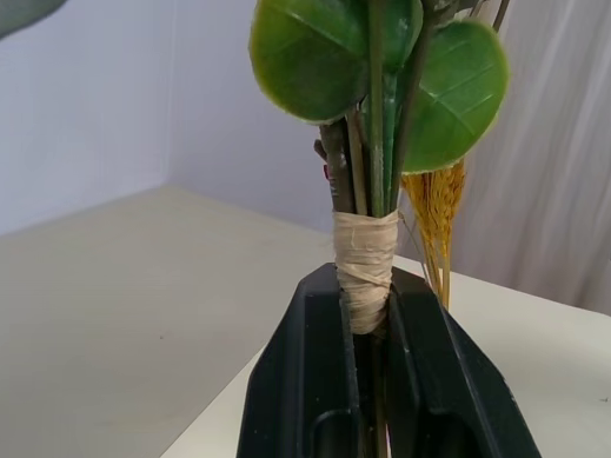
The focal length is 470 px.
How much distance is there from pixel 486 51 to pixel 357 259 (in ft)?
0.140

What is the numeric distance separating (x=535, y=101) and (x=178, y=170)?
832mm

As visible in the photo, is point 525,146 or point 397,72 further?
point 525,146

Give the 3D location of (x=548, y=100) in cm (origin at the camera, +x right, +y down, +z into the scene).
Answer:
(57.0, -30.2, 108.2)

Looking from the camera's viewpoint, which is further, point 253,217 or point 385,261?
point 253,217

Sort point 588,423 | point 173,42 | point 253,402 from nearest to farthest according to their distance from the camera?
point 253,402 → point 588,423 → point 173,42

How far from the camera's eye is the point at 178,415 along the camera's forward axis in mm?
364

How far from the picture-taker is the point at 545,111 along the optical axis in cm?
109.1

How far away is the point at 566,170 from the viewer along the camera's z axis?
3.681ft

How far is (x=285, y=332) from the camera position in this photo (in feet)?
0.235

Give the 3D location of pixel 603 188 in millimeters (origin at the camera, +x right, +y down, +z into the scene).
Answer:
(728, -98, 1113)

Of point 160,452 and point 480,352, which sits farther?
point 160,452

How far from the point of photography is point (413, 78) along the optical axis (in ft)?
0.257

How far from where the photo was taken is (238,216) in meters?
0.825

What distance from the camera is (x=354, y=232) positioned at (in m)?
0.078

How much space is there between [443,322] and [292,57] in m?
0.049

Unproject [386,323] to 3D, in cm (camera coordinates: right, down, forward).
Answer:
(1.4, 1.6, 8.0)

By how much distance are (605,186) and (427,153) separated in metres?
1.250

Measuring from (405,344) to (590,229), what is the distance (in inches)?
50.97

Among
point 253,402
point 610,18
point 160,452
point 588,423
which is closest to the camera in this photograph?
point 253,402

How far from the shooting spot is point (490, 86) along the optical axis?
8.1cm

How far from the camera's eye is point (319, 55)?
0.075 meters
